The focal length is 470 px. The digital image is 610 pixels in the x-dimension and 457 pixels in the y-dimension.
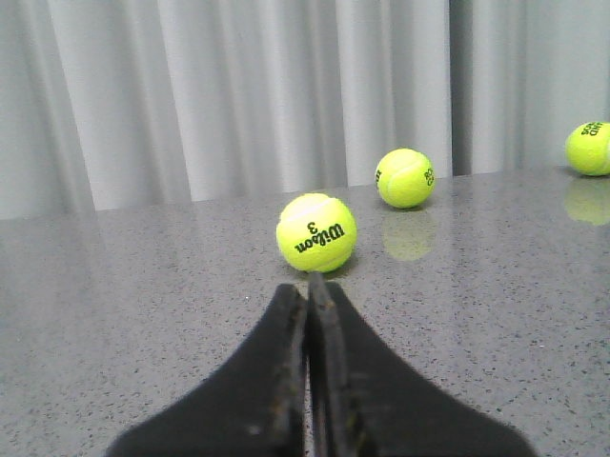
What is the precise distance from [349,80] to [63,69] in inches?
15.01

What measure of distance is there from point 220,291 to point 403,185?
9.42 inches

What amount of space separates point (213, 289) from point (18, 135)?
45.6 cm

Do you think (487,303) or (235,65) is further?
(235,65)

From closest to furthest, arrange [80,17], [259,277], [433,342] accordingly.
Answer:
[433,342]
[259,277]
[80,17]

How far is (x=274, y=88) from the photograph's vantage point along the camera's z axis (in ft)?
2.08

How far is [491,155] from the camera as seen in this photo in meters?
0.65

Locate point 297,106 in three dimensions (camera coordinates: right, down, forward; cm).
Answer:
(-1.1, -14.0, 64.4)

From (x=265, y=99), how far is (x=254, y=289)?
1.123 ft

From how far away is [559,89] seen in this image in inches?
25.16

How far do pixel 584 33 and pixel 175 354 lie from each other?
62.4 cm

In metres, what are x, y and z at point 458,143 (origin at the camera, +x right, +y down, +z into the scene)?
(0.217, -0.091, 0.666)

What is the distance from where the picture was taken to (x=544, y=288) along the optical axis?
0.34 meters

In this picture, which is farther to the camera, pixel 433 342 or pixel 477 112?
pixel 477 112

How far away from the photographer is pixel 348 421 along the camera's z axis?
2.71 inches

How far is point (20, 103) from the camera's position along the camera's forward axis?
65.5cm

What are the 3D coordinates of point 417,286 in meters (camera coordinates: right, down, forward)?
(0.086, 0.061, 0.361)

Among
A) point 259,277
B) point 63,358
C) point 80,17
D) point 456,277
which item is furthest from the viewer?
point 80,17

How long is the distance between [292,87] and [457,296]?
393 mm

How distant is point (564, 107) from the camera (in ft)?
2.11

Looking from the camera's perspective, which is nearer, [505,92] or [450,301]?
[450,301]

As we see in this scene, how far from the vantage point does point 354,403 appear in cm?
6.7

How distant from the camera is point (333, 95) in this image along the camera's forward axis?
65.2 centimetres
